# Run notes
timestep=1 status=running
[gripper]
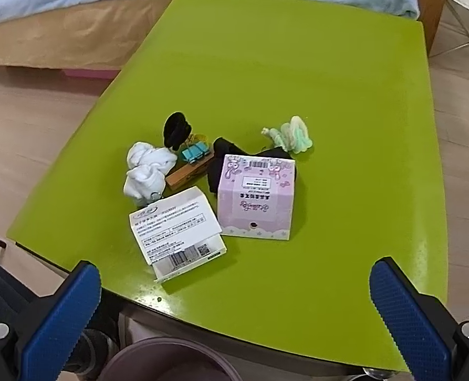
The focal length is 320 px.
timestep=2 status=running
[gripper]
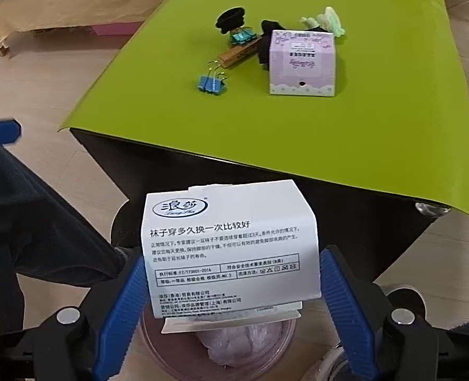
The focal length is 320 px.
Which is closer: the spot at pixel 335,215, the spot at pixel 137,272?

spot at pixel 137,272

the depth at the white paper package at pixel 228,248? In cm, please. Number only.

11.2

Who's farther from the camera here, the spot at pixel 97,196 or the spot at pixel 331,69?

spot at pixel 97,196

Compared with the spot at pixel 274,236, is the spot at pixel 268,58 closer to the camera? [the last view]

no

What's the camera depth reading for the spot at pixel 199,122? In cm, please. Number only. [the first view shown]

36.9

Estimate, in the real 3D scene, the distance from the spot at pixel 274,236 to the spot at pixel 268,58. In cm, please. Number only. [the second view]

24.9

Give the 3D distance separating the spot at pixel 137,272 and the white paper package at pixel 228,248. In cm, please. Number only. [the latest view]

3.3

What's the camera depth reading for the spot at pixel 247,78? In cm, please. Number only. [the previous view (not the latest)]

40.8

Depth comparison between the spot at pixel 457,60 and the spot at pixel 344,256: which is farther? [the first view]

spot at pixel 457,60

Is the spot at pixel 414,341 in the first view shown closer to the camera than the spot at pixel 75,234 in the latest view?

yes

